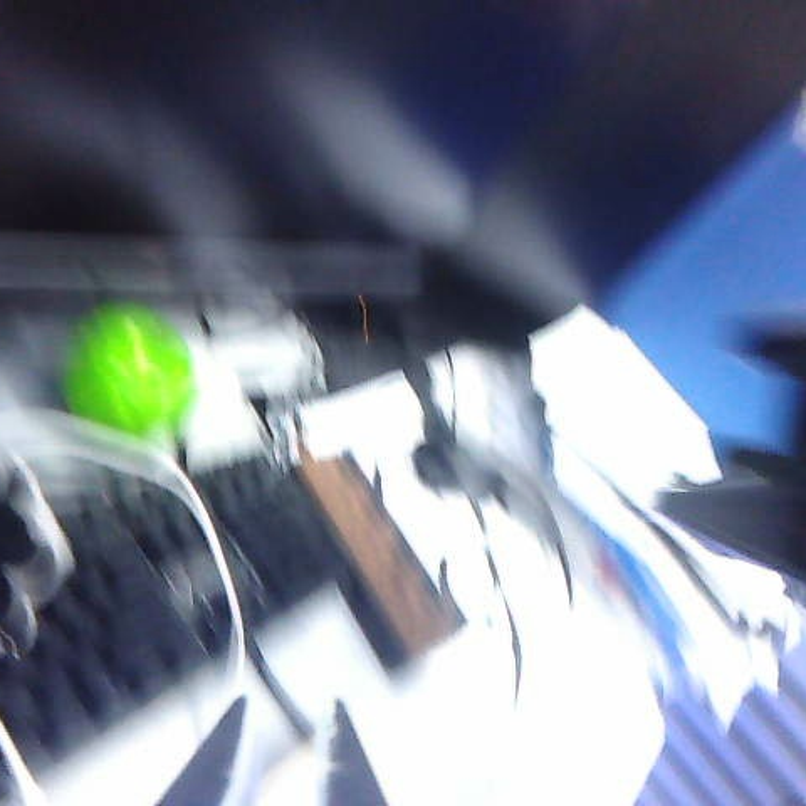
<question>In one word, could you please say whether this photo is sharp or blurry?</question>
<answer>Blurry</answer>
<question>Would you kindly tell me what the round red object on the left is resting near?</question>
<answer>The round object is actually bright green.</answer>
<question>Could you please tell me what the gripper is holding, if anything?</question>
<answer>The gripper does not appear to be holding anything.</answer>
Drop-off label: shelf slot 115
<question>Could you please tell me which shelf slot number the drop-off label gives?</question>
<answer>Slot 115</answer>
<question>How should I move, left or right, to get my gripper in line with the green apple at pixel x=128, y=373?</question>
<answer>left</answer>
